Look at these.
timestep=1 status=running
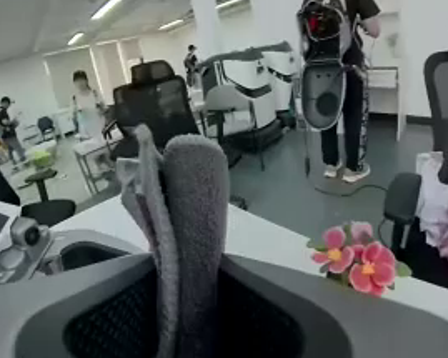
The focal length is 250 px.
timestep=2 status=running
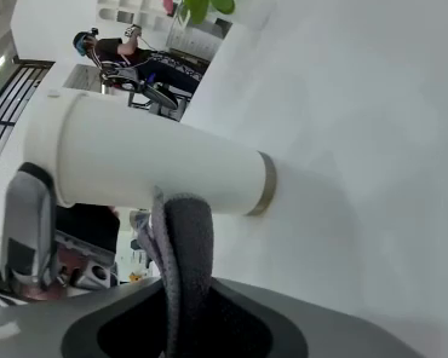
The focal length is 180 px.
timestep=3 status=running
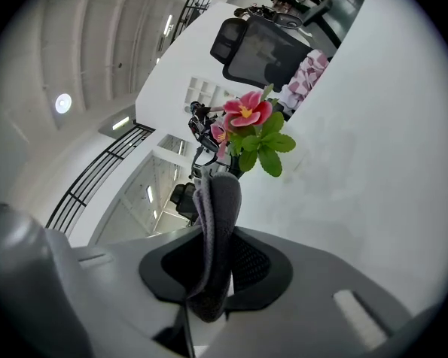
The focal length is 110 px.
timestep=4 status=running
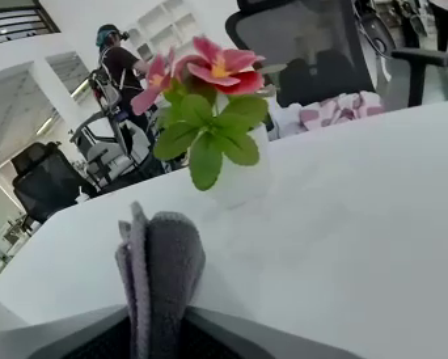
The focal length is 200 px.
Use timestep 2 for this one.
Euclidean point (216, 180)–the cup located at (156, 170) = 0.04 meters
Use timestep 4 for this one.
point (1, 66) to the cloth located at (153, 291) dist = 3.31 meters
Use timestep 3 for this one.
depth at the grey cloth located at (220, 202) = 0.09 meters
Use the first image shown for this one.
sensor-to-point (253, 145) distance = 2.56 meters
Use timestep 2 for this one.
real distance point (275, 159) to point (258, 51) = 0.16 meters
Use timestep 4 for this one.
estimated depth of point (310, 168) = 0.21 meters
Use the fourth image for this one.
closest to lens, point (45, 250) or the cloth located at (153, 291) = the cloth located at (153, 291)
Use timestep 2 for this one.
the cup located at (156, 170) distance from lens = 0.11 meters
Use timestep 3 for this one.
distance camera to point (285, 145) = 0.11 meters
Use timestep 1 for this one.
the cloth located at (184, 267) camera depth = 0.09 meters
